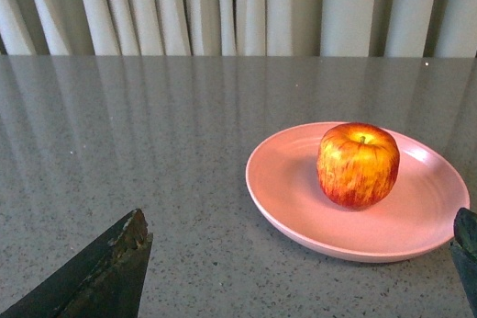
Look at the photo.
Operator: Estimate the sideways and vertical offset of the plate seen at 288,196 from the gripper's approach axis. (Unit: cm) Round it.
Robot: The gripper should go 2 centimetres to the right and 15 centimetres down.
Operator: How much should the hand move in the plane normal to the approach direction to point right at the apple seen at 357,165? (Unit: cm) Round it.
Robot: To center the apple seen at 357,165 on the tool axis, the gripper moves 7 centimetres to the right and 9 centimetres down.
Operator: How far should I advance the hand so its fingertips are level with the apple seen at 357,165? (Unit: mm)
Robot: About 161 millimetres, forward only.
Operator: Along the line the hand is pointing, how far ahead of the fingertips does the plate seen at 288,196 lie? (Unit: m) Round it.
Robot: Approximately 0.19 metres.
